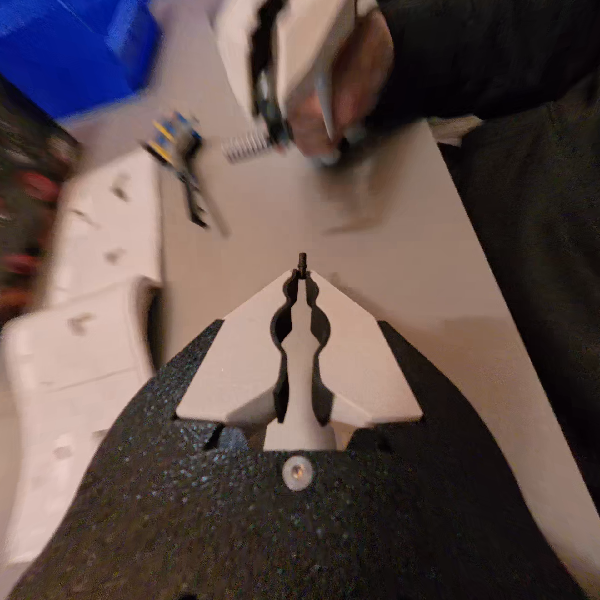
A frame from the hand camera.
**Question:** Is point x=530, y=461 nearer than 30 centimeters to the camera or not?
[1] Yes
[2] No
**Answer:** [1]

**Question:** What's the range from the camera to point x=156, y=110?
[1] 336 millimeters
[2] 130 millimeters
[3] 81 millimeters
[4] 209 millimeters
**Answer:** [1]

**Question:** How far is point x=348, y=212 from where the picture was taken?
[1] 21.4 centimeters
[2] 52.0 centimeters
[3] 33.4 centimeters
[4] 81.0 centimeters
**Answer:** [1]

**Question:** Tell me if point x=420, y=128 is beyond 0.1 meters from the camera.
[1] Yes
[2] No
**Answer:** [1]

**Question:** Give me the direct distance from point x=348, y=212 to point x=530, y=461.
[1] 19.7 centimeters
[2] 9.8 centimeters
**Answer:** [1]

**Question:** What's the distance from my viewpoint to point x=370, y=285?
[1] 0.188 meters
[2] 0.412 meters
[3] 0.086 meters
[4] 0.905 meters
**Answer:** [1]

